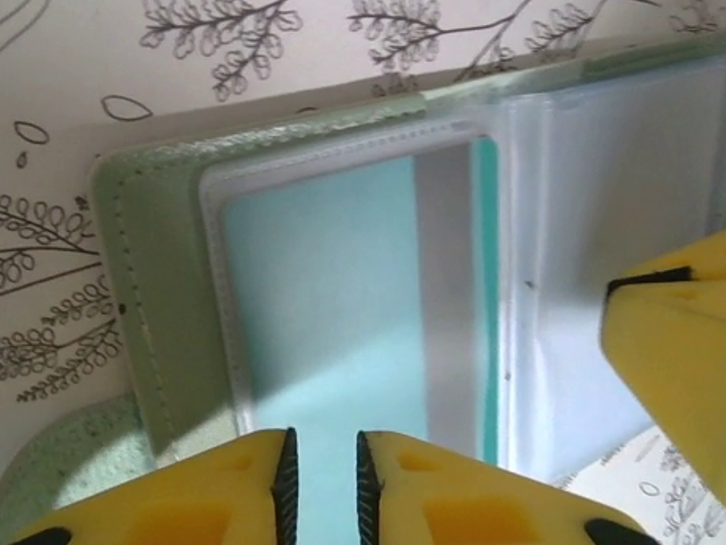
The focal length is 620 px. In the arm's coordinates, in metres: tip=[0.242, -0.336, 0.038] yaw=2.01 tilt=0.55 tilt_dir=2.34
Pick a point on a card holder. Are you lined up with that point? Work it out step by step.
Card holder: pixel (141, 329)
Where the gripper would land: (275, 402)
Offset right in the image ~ -0.021 m
Offset up in the image ~ 0.016 m
Image right, in the arm's axes = (cos(yaw), sin(yaw)) = (cos(2.01), sin(2.01)) = (-0.425, 0.905)
Image up, in the arm's axes = (-sin(yaw), cos(yaw)) = (-0.905, -0.425)
Move = offset right * image right + offset up * image up = -0.021 * (-0.425, 0.905) + 0.016 * (-0.905, -0.425) = (-0.006, -0.026) m
Target = tip + move = (0.242, -0.336) + (-0.006, -0.026) = (0.236, -0.362) m
Length of the move = sqrt((-0.006)**2 + (-0.026)**2) = 0.027 m
Lined up (within 0.02 m)? 0.027 >= 0.02, so no
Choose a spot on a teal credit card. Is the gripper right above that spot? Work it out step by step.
Teal credit card: pixel (327, 311)
Where the gripper would land: (275, 402)
Offset right in the image ~ 0.010 m
Offset up in the image ~ 0.015 m
Image right, in the arm's axes = (cos(yaw), sin(yaw)) = (cos(2.01), sin(2.01)) = (-0.425, 0.905)
Image up, in the arm's axes = (-sin(yaw), cos(yaw)) = (-0.905, -0.425)
Move = offset right * image right + offset up * image up = 0.010 * (-0.425, 0.905) + 0.015 * (-0.905, -0.425) = (-0.018, 0.003) m
Target = tip + move = (0.242, -0.336) + (-0.018, 0.003) = (0.224, -0.333) m
Length of the move = sqrt((-0.018)**2 + 0.003**2) = 0.018 m
Lined up (within 0.02 m)? 0.018 < 0.02, so yes
